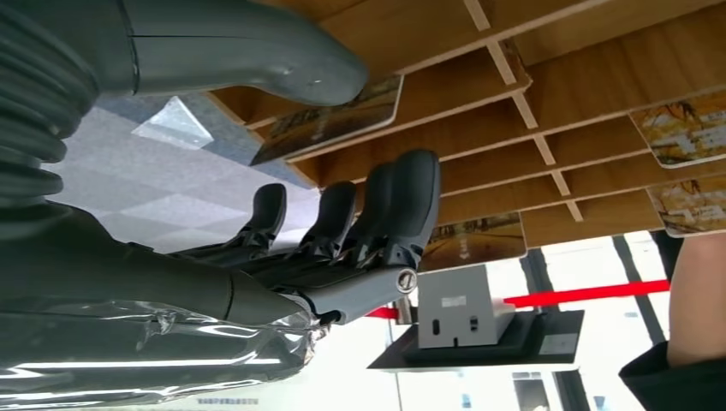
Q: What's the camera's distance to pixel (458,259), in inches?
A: 9.4 in.
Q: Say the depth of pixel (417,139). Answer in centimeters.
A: 21.2 cm.
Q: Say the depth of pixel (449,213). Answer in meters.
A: 0.258 m.
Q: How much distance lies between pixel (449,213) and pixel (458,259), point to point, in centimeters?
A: 3.4 cm.
